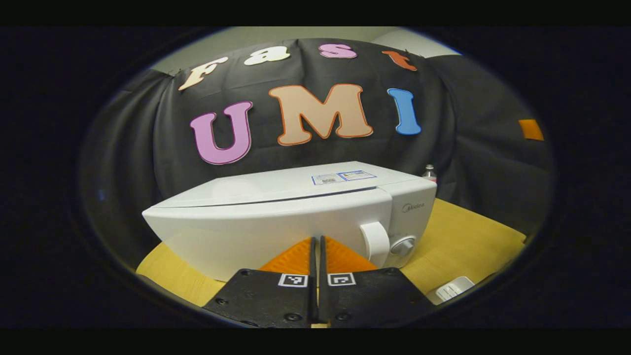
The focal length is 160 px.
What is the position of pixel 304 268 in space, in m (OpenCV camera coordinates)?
(-0.007, 0.064, 0.086)

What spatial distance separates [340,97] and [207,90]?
55.7 centimetres

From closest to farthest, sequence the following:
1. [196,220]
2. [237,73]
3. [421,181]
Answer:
[196,220] < [421,181] < [237,73]

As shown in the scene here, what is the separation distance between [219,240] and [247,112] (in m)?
0.525

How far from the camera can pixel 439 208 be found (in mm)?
451

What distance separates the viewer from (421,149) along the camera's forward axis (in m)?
0.554

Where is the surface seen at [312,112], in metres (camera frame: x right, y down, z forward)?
(-0.013, -0.284, 0.523)

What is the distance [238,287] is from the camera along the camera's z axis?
55mm

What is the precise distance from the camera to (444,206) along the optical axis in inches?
17.89

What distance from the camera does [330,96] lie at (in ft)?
1.688

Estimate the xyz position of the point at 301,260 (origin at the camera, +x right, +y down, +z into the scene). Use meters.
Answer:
(-0.010, 0.063, 0.097)

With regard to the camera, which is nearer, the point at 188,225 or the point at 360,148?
the point at 188,225

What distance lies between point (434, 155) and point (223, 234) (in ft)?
2.631

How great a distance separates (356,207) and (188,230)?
7.52 inches

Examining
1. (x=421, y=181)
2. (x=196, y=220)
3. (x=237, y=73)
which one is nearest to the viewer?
(x=196, y=220)

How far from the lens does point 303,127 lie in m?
0.538

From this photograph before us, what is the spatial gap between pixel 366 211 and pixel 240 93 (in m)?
0.623

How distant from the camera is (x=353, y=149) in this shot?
1.926 feet

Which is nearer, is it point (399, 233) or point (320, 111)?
point (399, 233)

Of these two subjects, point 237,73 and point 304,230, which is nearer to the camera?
point 304,230

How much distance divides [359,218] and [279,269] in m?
0.089

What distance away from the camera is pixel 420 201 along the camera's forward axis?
0.514 feet

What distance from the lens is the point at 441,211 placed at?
0.431 m
